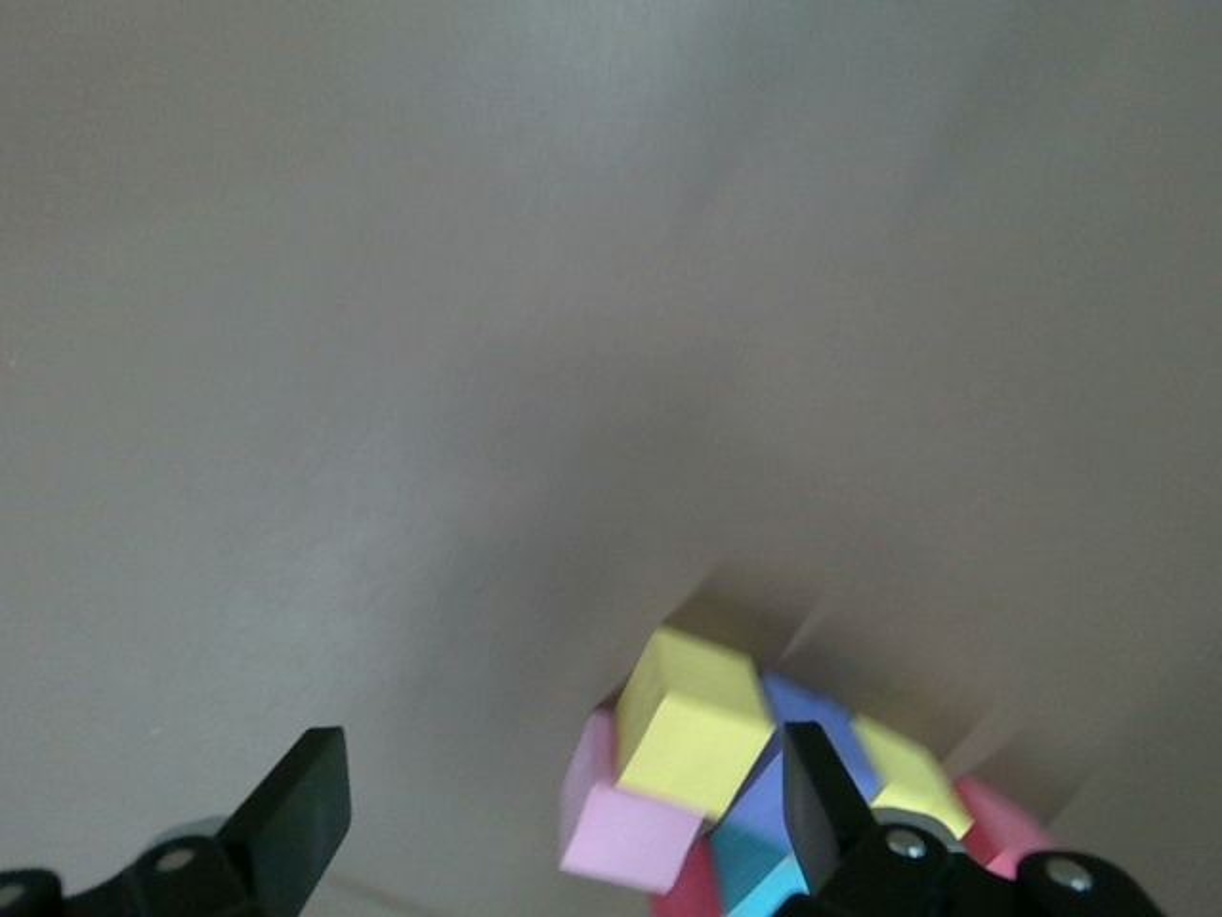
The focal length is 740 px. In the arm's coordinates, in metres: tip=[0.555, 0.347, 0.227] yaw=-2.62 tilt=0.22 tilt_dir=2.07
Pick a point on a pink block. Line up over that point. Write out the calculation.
Pink block: at (625, 839)
Going straight down, the gripper lands at: (592, 431)
Error right in the picture ≈ 0.016 m
Error up in the picture ≈ -0.204 m
Picture right, in the arm's axes = (cos(yaw), sin(yaw)) = (cos(-2.62), sin(-2.62)) = (-0.867, -0.498)
Picture up, in the arm's axes = (-sin(yaw), cos(yaw)) = (0.498, -0.867)
Move = error right × picture right + error up × picture up = 0.016 × (-0.867, -0.498) + (-0.204) × (0.498, -0.867) = (-0.115, 0.169) m
Target = tip + move = (0.555, 0.347) + (-0.115, 0.169) = (0.440, 0.516) m
Length of the move = √((-0.115)² + 0.169²) = 0.204 m
Lined up already (within 0.02 m)? 0.204 ≥ 0.02, so no
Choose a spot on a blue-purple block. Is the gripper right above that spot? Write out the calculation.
Blue-purple block: at (757, 810)
Going straight down, the gripper lands at: (592, 431)
Error right in the picture ≈ 0.085 m
Error up in the picture ≈ -0.188 m
Picture right, in the arm's axes = (cos(yaw), sin(yaw)) = (cos(-2.62), sin(-2.62)) = (-0.867, -0.498)
Picture up, in the arm's axes = (-sin(yaw), cos(yaw)) = (0.498, -0.867)
Move = error right × picture right + error up × picture up = 0.085 × (-0.867, -0.498) + (-0.188) × (0.498, -0.867) = (-0.167, 0.121) m
Target = tip + move = (0.555, 0.347) + (-0.167, 0.121) = (0.388, 0.468) m
Length of the move = √((-0.167)² + 0.121²) = 0.206 m
Lined up (within 0.02 m)? 0.206 ≥ 0.02, so no
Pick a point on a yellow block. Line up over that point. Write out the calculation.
Yellow block: at (694, 721)
Going straight down, the gripper lands at: (592, 431)
Error right in the picture ≈ 0.049 m
Error up in the picture ≈ -0.127 m
Picture right, in the arm's axes = (cos(yaw), sin(yaw)) = (cos(-2.62), sin(-2.62)) = (-0.867, -0.498)
Picture up, in the arm's axes = (-sin(yaw), cos(yaw)) = (0.498, -0.867)
Move = error right × picture right + error up × picture up = 0.049 × (-0.867, -0.498) + (-0.127) × (0.498, -0.867) = (-0.106, 0.086) m
Target = tip + move = (0.555, 0.347) + (-0.106, 0.086) = (0.449, 0.433) m
Length of the move = √((-0.106)² + 0.086²) = 0.136 m
Lined up already (within 0.02 m)? 0.136 ≥ 0.02, so no
